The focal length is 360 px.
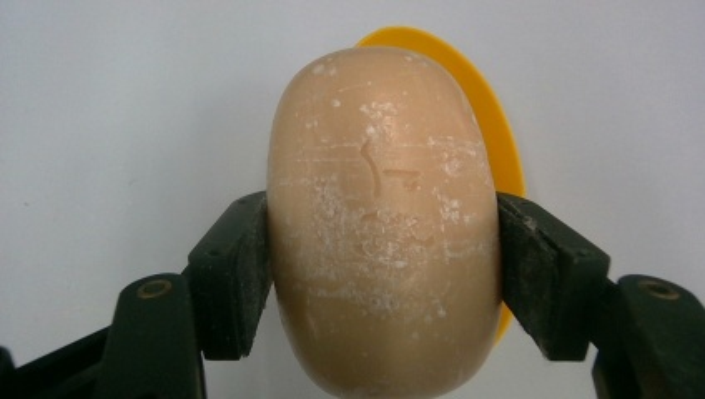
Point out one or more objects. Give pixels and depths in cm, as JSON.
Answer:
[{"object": "pale peach oval bar", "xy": [383, 225], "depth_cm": 7.2}, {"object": "dish", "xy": [489, 125], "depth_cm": 13.8}]

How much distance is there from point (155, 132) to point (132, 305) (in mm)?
155

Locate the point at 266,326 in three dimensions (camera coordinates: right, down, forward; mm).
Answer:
(-40, 60, 168)

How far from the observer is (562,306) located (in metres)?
0.069

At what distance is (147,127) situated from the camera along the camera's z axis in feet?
0.626

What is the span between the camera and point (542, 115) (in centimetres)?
19.4

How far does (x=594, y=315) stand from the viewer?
0.068 metres

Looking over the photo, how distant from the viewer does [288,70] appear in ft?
0.655

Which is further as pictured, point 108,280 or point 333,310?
point 108,280

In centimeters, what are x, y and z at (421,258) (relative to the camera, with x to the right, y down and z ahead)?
(1.4, 1.2, 7.3)

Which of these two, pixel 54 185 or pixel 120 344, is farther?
pixel 54 185

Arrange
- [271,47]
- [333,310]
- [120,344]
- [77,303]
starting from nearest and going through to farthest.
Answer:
[120,344]
[333,310]
[77,303]
[271,47]

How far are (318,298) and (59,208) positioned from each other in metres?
0.176

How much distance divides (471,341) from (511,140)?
8.1cm

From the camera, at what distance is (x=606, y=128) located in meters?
0.192

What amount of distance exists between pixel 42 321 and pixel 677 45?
362mm

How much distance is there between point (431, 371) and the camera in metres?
0.076

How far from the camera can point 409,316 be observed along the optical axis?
7.3 centimetres
